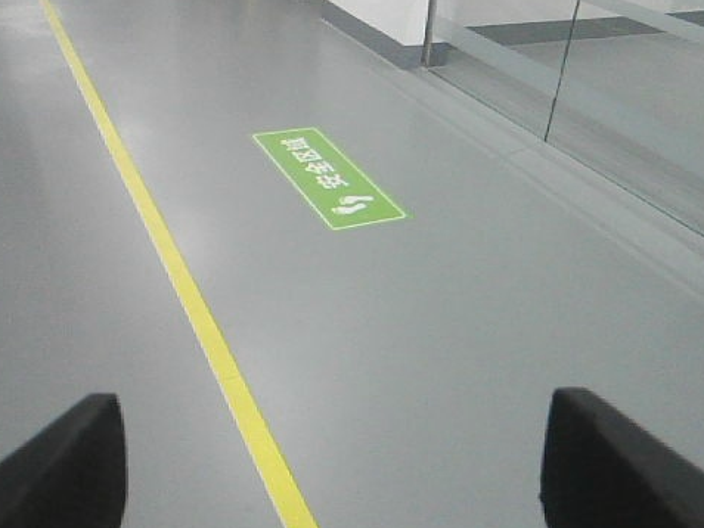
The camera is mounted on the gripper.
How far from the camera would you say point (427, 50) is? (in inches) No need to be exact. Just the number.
140
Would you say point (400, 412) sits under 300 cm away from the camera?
yes
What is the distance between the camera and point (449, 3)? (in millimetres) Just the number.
3379
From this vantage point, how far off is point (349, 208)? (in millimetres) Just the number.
2313
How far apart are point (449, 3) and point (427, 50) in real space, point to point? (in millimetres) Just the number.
259
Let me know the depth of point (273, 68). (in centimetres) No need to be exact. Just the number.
344
